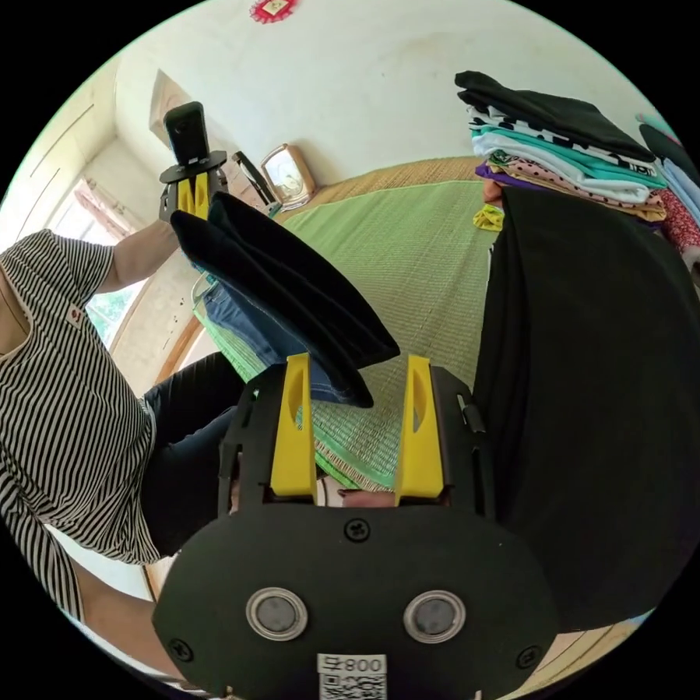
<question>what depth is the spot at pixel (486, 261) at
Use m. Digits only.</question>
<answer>0.359</answer>
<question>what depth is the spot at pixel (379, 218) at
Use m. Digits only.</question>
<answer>0.653</answer>
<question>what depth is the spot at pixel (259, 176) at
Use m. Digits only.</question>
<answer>1.501</answer>
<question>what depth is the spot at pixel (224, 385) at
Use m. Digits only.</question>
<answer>0.707</answer>
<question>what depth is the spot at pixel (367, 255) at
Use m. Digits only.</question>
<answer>0.566</answer>
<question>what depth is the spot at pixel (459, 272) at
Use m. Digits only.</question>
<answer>0.376</answer>
